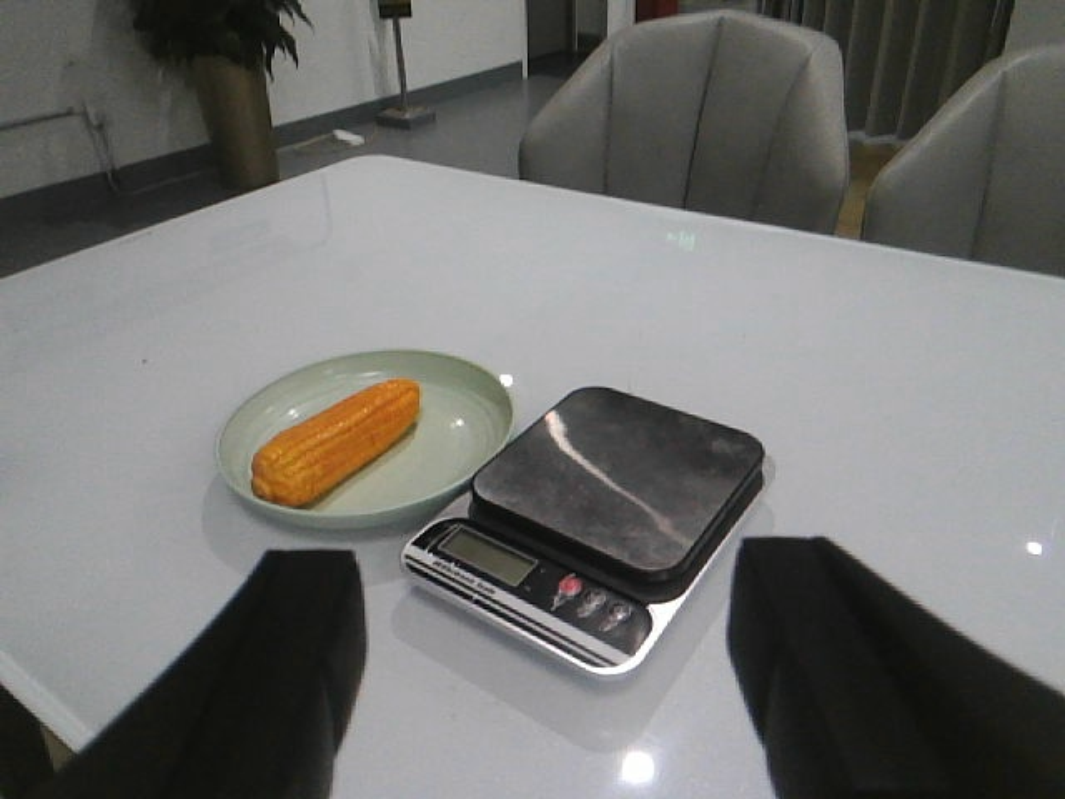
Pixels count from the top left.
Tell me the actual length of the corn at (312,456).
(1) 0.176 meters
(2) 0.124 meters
2

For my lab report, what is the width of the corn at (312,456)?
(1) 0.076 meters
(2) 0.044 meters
2

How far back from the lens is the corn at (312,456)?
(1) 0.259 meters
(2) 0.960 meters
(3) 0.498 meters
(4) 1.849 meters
3

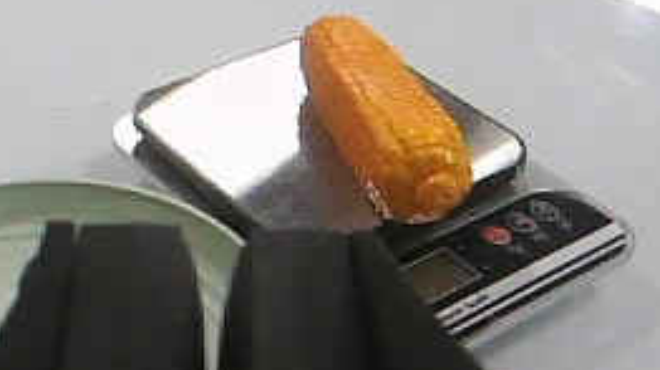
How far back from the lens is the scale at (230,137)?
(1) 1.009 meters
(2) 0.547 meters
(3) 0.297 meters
2

